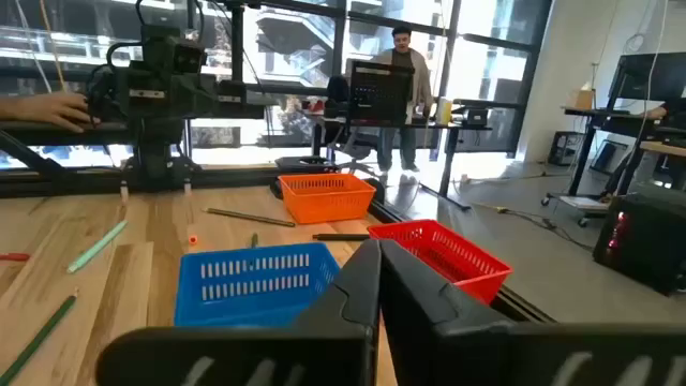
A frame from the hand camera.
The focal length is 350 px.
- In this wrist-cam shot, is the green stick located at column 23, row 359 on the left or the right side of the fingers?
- left
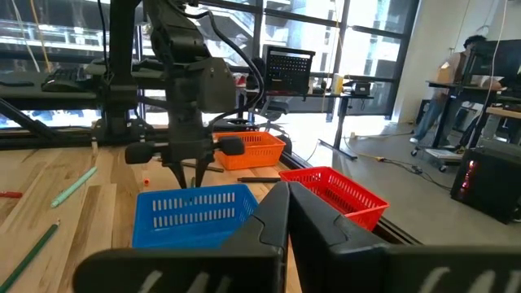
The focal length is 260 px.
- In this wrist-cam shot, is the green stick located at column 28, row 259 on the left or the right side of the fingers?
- left
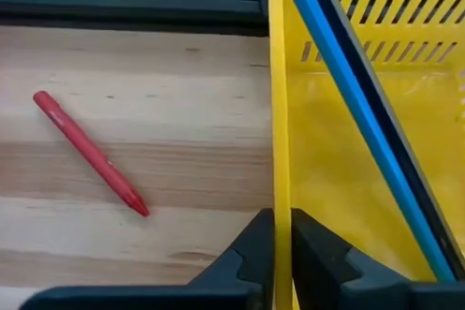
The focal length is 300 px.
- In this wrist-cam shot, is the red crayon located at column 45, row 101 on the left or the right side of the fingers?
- left
